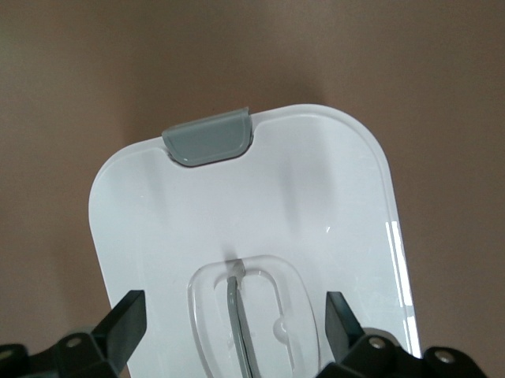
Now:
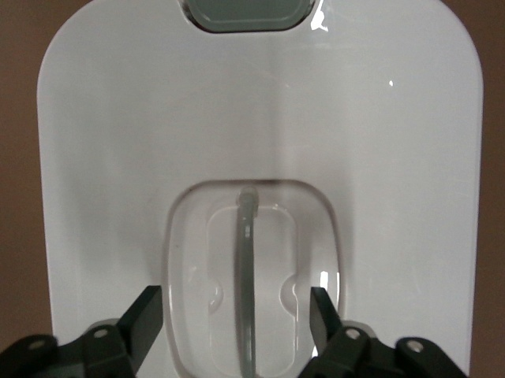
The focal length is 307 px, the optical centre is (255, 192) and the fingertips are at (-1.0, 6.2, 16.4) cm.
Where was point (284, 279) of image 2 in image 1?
[274, 320]
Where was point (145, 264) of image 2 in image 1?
[180, 325]
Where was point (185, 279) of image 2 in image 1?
[208, 329]
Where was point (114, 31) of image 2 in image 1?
[128, 178]
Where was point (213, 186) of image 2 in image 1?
[213, 265]
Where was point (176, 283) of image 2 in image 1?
[203, 333]
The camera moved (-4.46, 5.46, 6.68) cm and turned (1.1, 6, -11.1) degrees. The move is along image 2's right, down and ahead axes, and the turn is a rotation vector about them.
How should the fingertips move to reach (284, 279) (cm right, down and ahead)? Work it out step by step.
In image 1: (274, 320)
Lens distortion: small
With the camera's turn undone = (274, 320) rotated by (-1.1, -6, 11.1) degrees = (216, 326)
Disparity in x = 216 - 284 = -68 px
Pixels from centre = 216 - 255 = -39 px
Depth = (focal length * move right - pixels from centre * move ahead) / disparity = (307 * (-4.46) - (-39) * 6.68) / (-68) = (-1369.22 - (-260.52)) / (-68) = -1108.7 / (-68) = 16.3 cm
Right of the camera = (x - centre x) * depth / focal length = (284 - 255) * 16.3 / 307 = 1.5 cm
Down from the camera = (y - centre y) * depth / focal length = (279 - 192) * 16.3 / 307 = 4.6 cm
From the fingertips = (right, down, depth) - fingertips = (1.5, 4.6, 16.3) - (-1.0, 6.2, 16.4) = (2.5, -1.6, -0.1) cm
Between the fingers? maybe
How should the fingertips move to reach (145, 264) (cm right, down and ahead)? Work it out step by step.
In image 1: (180, 325)
Lens distortion: small
With the camera's turn undone = (180, 325) rotated by (-1.1, -6, 11.1) degrees = (118, 316)
Disparity in y = 316 - 264 = 52 px
Pixels from centre = 316 - 192 = 124 px
Depth = (focal length * move down - pixels from centre * move ahead) / disparity = (307 * 5.46 - 124 * 6.68) / 52 = (1676.22 - 828.32) / 52 = 847.9 / 52 = 16.3 cm
Right of the camera = (x - centre x) * depth / focal length = (145 - 255) * 16.3 / 307 = -5.8 cm
Down from the camera = (y - centre y) * depth / focal length = (264 - 192) * 16.3 / 307 = 3.8 cm
From the fingertips = (right, down, depth) - fingertips = (-5.8, 3.8, 16.3) - (-1.0, 6.2, 16.4) = (-4.8, -2.4, -0.1) cm
Between the fingers? no
